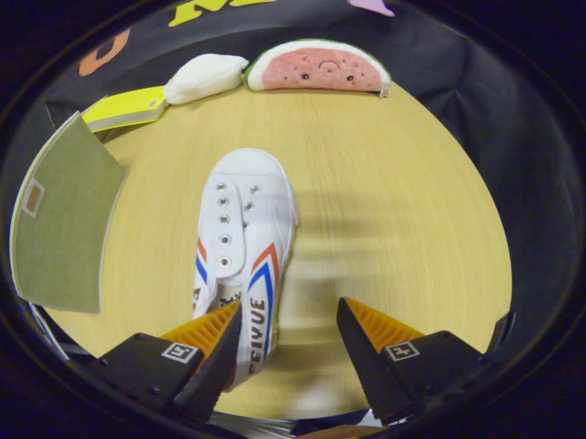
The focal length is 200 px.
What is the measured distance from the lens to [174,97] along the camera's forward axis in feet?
0.85

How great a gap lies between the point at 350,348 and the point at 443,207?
0.767 ft

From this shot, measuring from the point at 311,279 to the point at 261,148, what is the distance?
0.20 m

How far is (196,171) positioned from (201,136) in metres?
0.09

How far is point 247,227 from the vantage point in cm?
14.7

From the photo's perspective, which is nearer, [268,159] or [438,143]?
[268,159]

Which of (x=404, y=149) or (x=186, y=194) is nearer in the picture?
(x=186, y=194)

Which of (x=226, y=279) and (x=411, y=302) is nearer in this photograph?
(x=226, y=279)

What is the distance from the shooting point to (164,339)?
0.07 m

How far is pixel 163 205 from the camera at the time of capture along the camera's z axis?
209 millimetres

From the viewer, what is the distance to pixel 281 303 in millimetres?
165

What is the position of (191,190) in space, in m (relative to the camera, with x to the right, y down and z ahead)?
(-0.125, -0.042, 0.220)

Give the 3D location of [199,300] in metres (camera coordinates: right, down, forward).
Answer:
(-0.069, 0.068, 0.121)

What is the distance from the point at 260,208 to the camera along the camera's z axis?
15.4 centimetres

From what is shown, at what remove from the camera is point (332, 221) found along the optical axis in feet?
0.66

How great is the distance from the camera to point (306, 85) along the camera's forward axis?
300mm

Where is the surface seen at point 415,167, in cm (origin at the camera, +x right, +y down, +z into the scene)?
(17.7, -8.7, 23.6)

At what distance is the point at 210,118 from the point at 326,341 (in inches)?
16.19

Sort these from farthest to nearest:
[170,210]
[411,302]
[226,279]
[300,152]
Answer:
[300,152] → [170,210] → [411,302] → [226,279]

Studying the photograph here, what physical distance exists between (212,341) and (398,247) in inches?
7.71

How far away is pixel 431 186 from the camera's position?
0.22 meters

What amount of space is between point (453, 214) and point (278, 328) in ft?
0.89

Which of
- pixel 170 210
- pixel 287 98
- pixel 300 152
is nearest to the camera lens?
pixel 170 210
